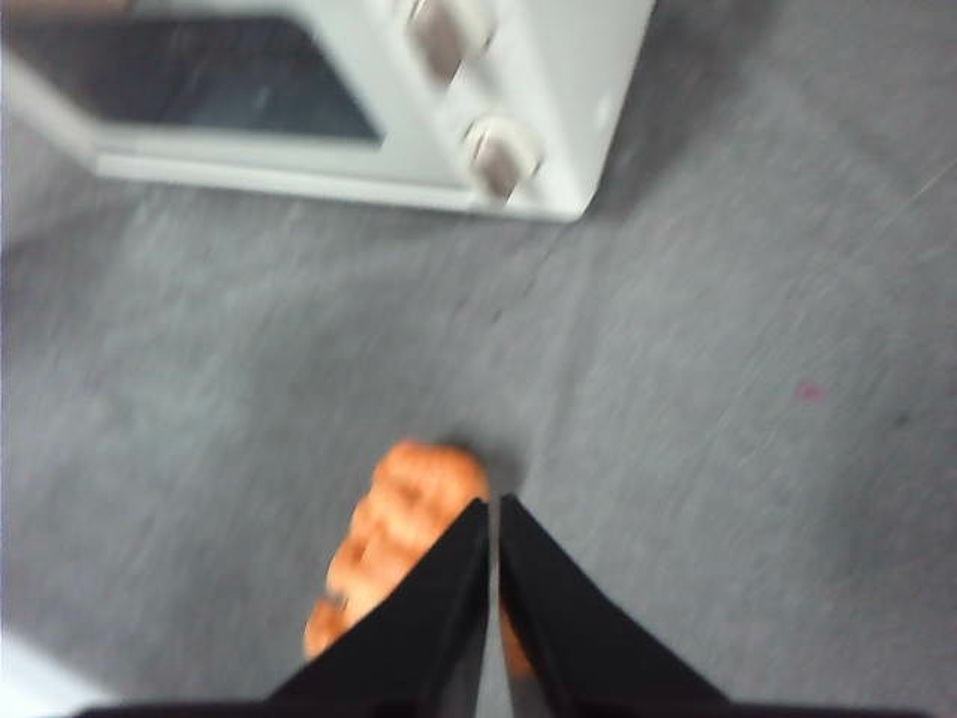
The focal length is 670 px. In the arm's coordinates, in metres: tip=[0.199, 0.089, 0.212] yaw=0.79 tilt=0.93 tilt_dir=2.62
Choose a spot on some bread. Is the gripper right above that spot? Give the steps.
Bread: pixel (397, 548)
Where the gripper would land: (638, 645)
Gap right in the image ≈ -0.095 m
Gap up in the image ≈ 0.038 m
Image right, in the arm's axes = (cos(yaw), sin(yaw)) = (cos(0.79), sin(0.79)) = (0.704, 0.710)
Image up, in the arm's axes = (-sin(yaw), cos(yaw)) = (-0.710, 0.704)
Move = gap right × image right + gap up × image up = -0.095 × (0.704, 0.710) + 0.038 × (-0.710, 0.704) = (-0.094, -0.041) m
Target = tip + move = (0.199, 0.089) + (-0.094, -0.041) = (0.105, 0.048) m
Distance to move = √((-0.094)² + (-0.041)²) = 0.103 m
Lined up (within 0.02 m)? 0.103 ≥ 0.02, so no
